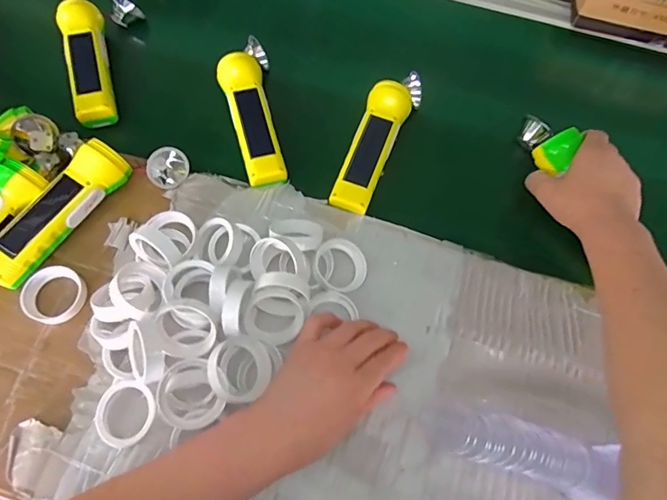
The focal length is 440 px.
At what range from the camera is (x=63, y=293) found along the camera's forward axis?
427 millimetres

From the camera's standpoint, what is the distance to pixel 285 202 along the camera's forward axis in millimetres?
467

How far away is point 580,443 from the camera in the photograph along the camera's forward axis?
38.3cm

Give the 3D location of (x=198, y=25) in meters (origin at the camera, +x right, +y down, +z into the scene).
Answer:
(-0.239, -0.398, 0.779)

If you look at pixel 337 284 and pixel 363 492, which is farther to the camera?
pixel 337 284

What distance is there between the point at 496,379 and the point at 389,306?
0.395 feet

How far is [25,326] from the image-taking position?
1.346 ft

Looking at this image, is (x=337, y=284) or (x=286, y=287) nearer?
(x=286, y=287)

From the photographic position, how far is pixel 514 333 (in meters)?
0.430

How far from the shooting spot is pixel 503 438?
1.251 feet

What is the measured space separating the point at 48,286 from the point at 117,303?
0.102m

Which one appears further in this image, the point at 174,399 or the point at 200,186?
the point at 200,186

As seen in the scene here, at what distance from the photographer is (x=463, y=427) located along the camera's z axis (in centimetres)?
38.9

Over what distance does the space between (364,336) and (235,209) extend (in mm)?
194

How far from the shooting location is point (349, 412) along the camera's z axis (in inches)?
13.50

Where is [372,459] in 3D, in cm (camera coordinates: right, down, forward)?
(3.4, 18.4, 38.7)

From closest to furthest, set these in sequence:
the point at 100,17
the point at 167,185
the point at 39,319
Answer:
the point at 39,319
the point at 167,185
the point at 100,17

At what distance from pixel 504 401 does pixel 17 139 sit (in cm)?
53.5

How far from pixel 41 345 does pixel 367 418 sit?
0.307m

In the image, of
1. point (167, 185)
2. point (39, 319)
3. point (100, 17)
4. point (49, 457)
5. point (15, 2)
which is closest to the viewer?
point (49, 457)

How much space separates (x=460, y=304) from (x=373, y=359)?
4.66 inches

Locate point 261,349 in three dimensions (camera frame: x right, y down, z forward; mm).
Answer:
(-63, 86, 382)

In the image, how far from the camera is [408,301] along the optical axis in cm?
43.8
